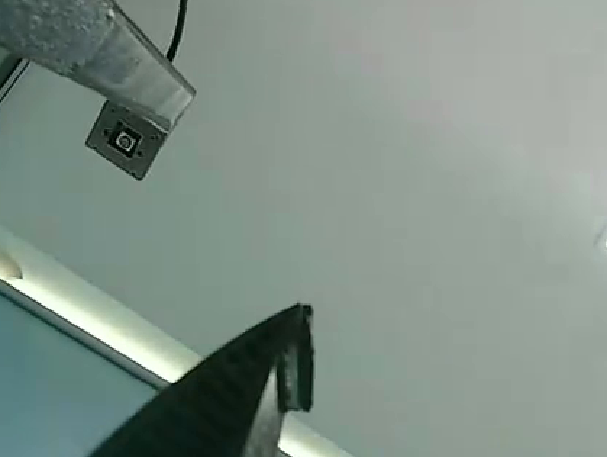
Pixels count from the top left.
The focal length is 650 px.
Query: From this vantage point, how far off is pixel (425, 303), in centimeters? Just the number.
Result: 91.0
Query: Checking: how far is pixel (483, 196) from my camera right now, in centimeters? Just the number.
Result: 88.7
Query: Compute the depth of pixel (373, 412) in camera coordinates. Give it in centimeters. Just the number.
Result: 93.3
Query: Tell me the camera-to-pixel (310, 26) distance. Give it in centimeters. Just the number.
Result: 87.7
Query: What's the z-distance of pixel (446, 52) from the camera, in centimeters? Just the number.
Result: 86.8
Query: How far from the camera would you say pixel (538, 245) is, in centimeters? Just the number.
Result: 88.9
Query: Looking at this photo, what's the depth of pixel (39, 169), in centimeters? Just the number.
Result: 92.4
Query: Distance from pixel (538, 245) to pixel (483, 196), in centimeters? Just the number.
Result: 10.4
